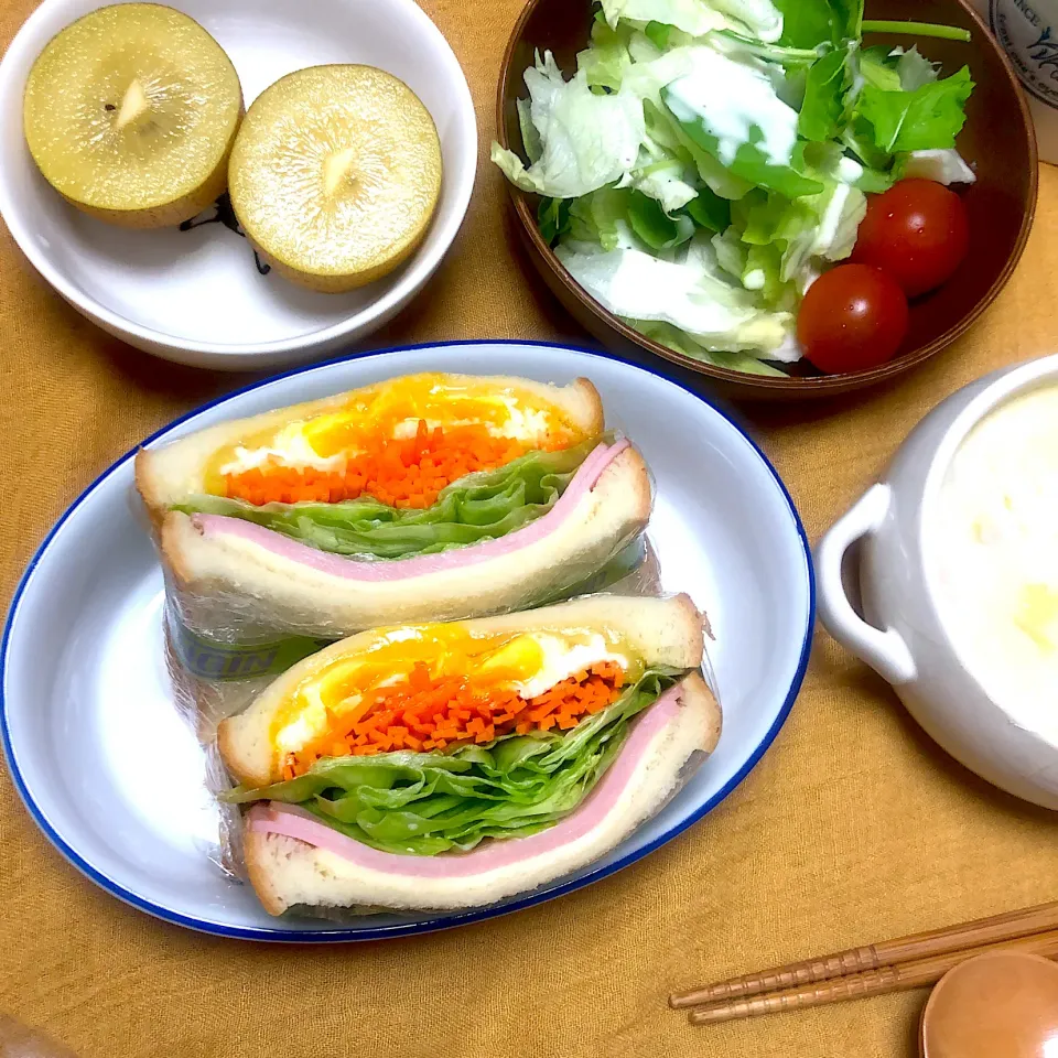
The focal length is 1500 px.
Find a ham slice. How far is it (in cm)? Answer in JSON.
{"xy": [486, 850], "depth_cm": 35.6}
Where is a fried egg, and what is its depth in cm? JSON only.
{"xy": [443, 660], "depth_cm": 35.2}
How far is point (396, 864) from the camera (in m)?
0.349
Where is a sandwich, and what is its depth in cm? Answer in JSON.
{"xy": [396, 501], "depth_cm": 36.7}
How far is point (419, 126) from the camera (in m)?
0.404
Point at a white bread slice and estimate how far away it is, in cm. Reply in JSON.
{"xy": [409, 596], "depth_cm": 35.6}
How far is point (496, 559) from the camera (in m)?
0.360
